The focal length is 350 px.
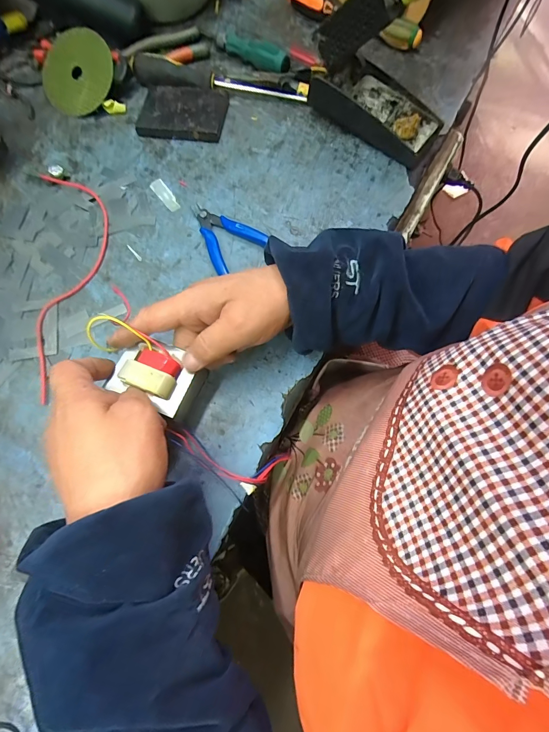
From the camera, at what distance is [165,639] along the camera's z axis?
178mm

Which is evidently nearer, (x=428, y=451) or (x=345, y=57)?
(x=428, y=451)

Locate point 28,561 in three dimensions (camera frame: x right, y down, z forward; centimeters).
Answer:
(-12.5, 10.0, 17.8)

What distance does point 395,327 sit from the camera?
1.088 ft

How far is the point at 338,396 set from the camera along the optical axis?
0.376m

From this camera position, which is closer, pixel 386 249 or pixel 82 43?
pixel 386 249

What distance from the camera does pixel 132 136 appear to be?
453 millimetres

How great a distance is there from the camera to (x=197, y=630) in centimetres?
19.0

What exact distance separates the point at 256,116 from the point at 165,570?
0.522 metres

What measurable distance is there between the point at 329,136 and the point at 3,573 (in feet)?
1.909

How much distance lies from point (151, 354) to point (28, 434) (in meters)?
0.149

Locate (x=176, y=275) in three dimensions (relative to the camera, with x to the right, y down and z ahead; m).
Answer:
(-0.108, -0.099, 0.385)

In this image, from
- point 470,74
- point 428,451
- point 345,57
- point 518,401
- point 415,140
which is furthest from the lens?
point 470,74

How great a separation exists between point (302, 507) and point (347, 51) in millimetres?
494

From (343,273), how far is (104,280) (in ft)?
0.852

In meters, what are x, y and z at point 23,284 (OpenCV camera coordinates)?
(-0.272, -0.088, 0.378)

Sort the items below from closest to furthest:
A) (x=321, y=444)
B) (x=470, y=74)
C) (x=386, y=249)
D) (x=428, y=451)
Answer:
(x=428, y=451) < (x=386, y=249) < (x=321, y=444) < (x=470, y=74)

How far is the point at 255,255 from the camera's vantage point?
39.4cm

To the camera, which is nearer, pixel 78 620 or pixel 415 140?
pixel 78 620

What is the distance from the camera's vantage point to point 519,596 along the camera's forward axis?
13.1 centimetres

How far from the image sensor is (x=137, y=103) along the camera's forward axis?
47.4cm

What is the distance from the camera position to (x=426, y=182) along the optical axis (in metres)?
0.467

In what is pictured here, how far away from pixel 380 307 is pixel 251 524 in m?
0.433
